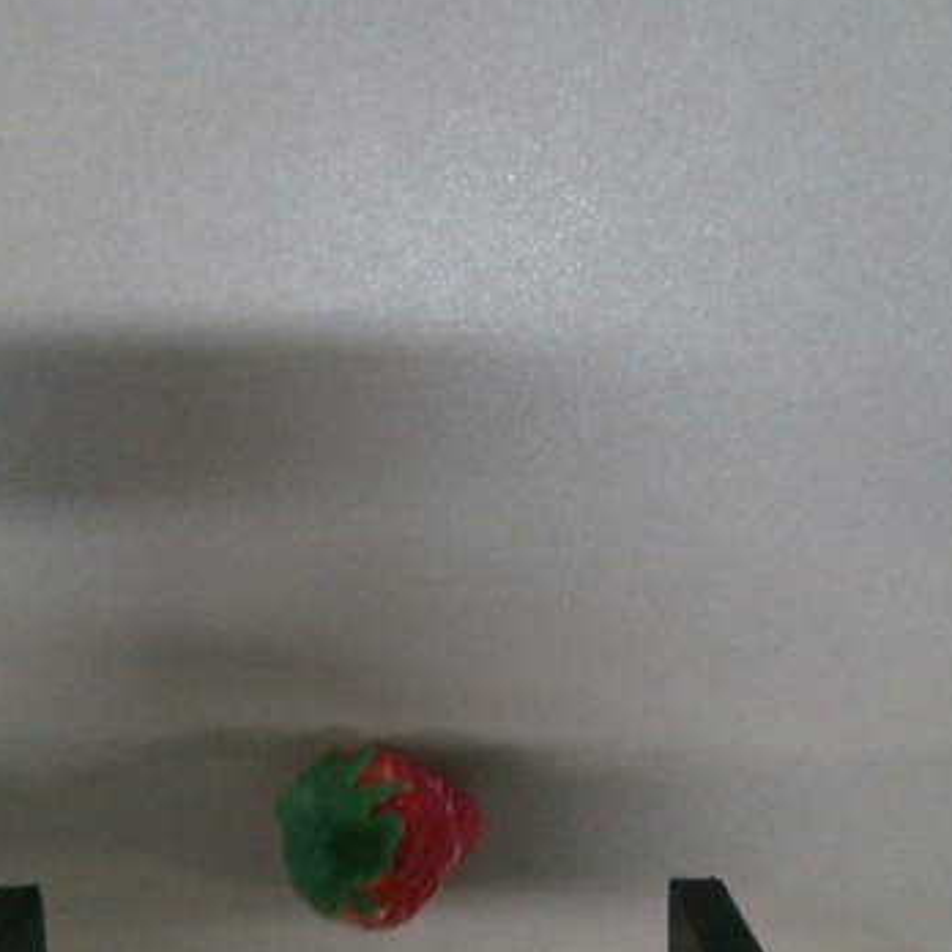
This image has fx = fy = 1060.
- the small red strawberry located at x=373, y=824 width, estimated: 3.2 centimeters
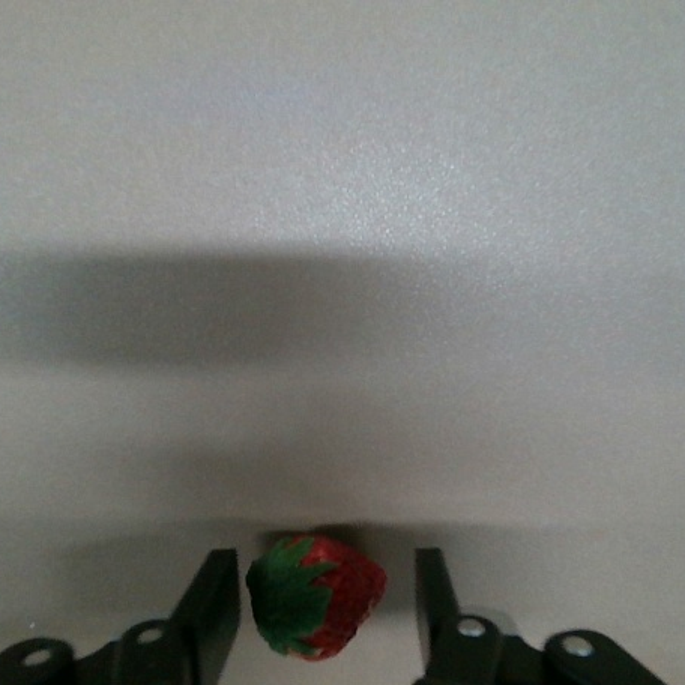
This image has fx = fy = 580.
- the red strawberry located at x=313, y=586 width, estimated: 3.2 centimeters
